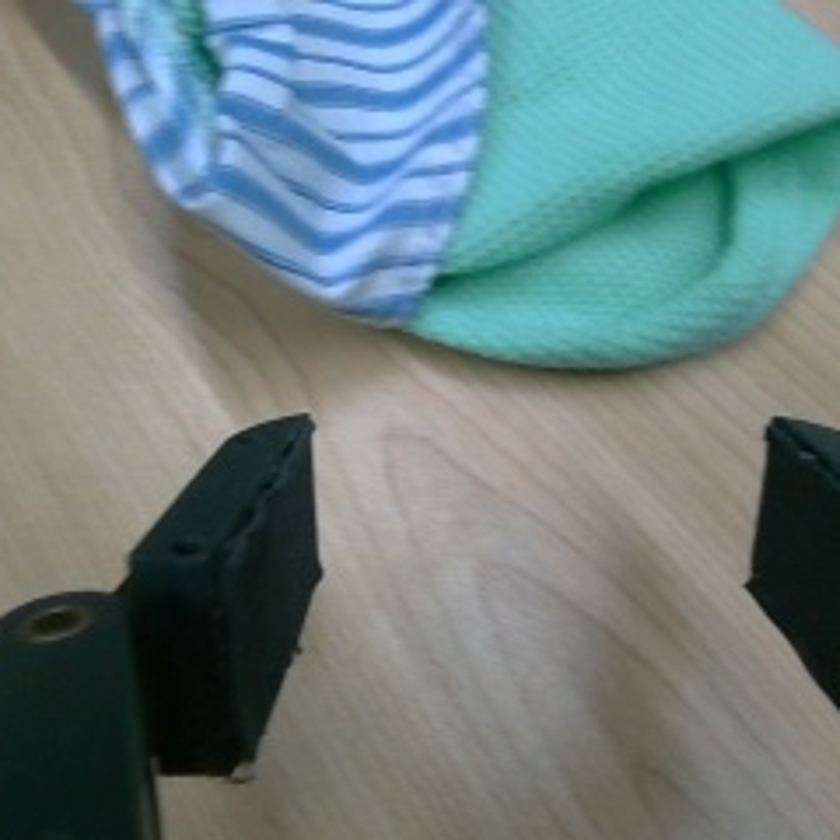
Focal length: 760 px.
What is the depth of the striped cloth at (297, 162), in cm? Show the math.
Actual size ≈ 5.5 cm
Edge pixels: (148, 162), (474, 162)
Size in pixels = 474 − 148 = 326 px
Depth = focal length × actual size ÷ size in pixels = 760 × 5.5 ÷ 326 = 12.8 cm
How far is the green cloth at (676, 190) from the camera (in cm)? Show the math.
Actual size ≈ 7.3 cm
Edge pixels: (485, 143), (828, 228)
Size in pixels = √((828 − 485)² + (228 − 143)²) = 353 px
Depth = focal length × actual size ÷ size in pixels = 760 × 7.3 ÷ 353 = 15.7 cm
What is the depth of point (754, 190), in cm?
15.1
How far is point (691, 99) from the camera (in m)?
0.149
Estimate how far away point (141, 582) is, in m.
0.065
